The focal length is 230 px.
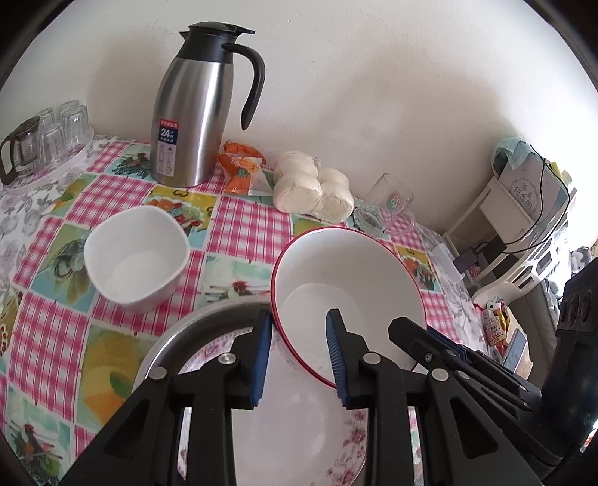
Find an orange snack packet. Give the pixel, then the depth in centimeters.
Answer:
(243, 168), 35.5 centimeters

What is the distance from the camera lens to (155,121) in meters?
0.251

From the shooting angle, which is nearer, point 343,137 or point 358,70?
point 358,70

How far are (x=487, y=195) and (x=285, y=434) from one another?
794 millimetres

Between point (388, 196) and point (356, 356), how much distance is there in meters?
0.386

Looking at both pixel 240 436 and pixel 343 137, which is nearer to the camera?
pixel 240 436

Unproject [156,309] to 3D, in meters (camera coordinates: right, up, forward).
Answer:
(-0.156, -0.058, 0.213)

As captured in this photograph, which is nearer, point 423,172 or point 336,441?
point 336,441

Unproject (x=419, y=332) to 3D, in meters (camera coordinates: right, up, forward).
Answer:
(0.077, -0.047, 0.124)

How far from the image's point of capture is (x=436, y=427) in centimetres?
4.5

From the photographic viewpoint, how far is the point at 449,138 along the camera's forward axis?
44.4 cm

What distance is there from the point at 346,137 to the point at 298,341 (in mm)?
459

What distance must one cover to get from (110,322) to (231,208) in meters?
0.248

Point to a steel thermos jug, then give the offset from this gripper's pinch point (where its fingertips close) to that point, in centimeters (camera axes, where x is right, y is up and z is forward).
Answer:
[194,116], offset (-14.6, 23.5, 12.7)

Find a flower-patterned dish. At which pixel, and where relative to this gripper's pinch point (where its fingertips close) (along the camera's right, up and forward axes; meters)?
(292, 423), offset (-0.005, -0.125, 0.048)

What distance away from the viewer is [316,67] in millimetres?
334

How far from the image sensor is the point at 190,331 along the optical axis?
0.162 metres

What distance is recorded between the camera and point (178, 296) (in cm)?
23.3

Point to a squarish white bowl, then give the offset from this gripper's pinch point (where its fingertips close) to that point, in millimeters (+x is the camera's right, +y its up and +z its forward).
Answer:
(136,258), offset (-199, 33, 102)

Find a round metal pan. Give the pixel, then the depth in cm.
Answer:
(179, 329), 15.7 cm

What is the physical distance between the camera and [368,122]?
42.8 centimetres

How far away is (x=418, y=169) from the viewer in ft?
1.706
